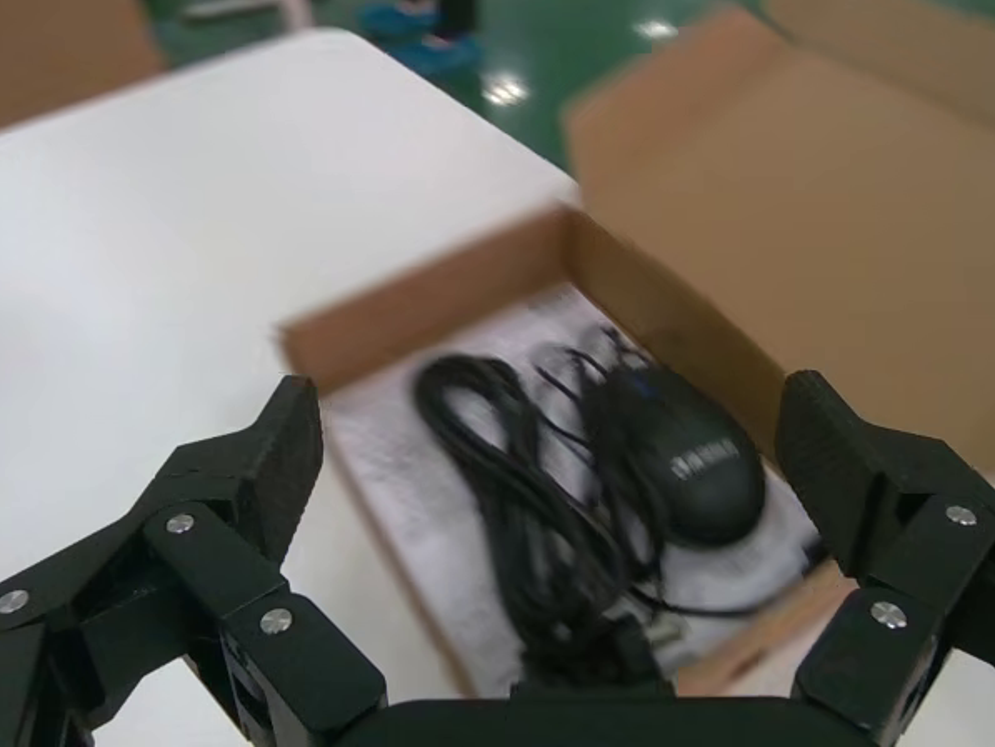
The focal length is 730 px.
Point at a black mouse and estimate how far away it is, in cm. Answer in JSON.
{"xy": [694, 459], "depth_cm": 30.3}
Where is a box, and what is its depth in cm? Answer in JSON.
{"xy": [900, 192], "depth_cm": 34.6}
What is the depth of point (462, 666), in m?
0.284
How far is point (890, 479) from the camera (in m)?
0.109
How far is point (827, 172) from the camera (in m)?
0.366
